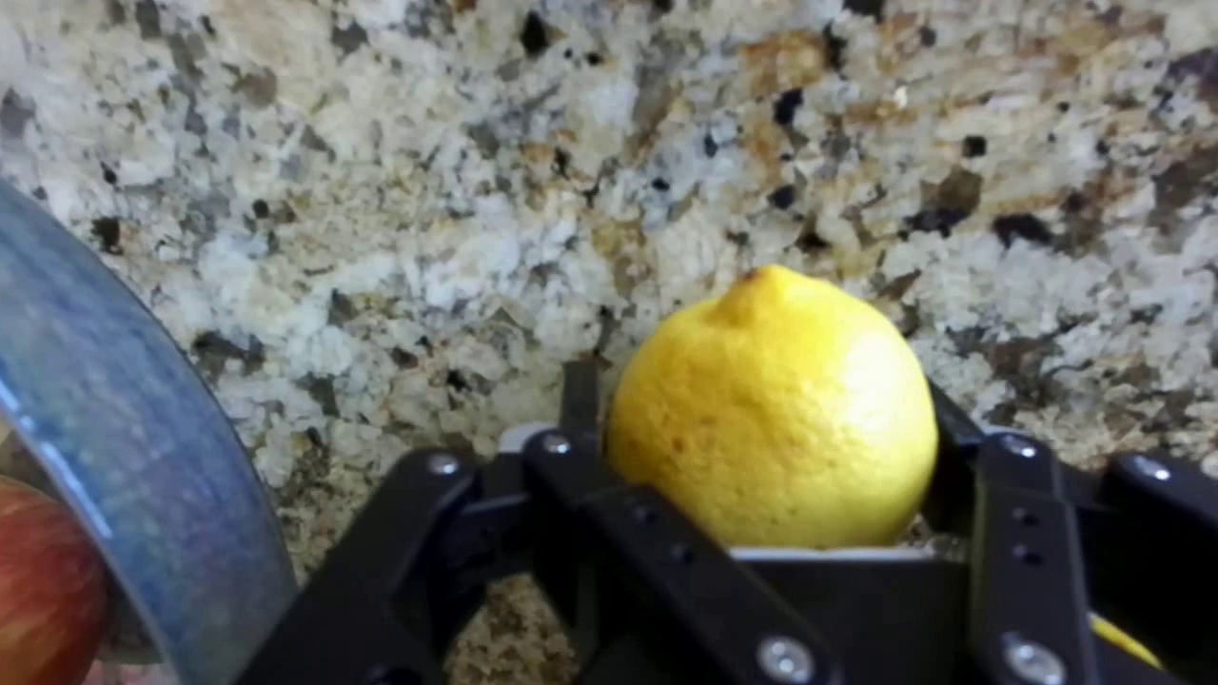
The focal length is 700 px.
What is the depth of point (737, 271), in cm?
16.5
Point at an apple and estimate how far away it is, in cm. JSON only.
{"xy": [44, 581], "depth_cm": 17.6}
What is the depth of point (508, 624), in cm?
20.4
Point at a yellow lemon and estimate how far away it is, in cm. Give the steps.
Location: (771, 418)
Endpoints: (656, 327), (919, 510)
Apparent size = √((919 − 656)² + (510 − 327)²) = 320 px
True size ≈ 5.8 cm
Distance from the camera = focal length × true size ÷ apparent size = 700 × 5.8 ÷ 320 = 12.7 cm
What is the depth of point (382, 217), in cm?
17.4
